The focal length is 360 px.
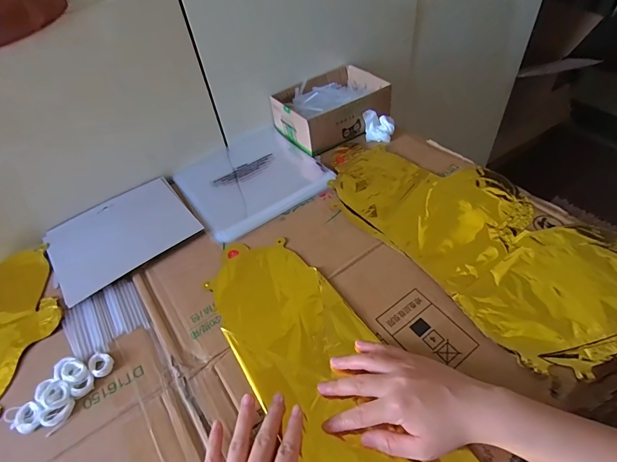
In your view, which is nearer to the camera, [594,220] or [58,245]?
[58,245]

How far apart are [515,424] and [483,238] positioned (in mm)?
233

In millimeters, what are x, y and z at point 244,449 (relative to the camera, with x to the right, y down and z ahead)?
(-56, 190, 311)

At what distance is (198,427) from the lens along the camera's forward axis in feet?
1.147

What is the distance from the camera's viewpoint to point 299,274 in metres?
0.449

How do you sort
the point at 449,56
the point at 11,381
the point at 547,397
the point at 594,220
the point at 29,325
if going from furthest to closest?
the point at 449,56, the point at 594,220, the point at 29,325, the point at 11,381, the point at 547,397

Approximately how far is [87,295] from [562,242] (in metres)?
0.611

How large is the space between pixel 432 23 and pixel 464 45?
0.421 feet

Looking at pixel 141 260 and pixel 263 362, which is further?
pixel 141 260

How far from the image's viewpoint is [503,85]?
1.177 meters

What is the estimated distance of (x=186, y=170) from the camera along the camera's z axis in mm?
643

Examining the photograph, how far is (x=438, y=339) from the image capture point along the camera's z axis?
0.387 meters

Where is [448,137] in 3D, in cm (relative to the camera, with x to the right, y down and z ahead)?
(54.8, -36.5, 139.3)

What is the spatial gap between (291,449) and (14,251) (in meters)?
0.529

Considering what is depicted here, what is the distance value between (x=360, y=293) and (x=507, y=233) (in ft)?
0.704

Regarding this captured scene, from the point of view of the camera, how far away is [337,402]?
0.353 m

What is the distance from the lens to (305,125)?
0.587m

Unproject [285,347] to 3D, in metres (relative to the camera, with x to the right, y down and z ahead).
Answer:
(-0.025, 0.128, 0.390)

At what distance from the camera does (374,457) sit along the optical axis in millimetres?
322

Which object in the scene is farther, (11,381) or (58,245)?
(58,245)

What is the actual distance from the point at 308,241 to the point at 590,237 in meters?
0.369

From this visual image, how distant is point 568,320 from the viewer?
0.387 m

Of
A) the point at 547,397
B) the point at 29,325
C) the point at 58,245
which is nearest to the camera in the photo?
the point at 547,397
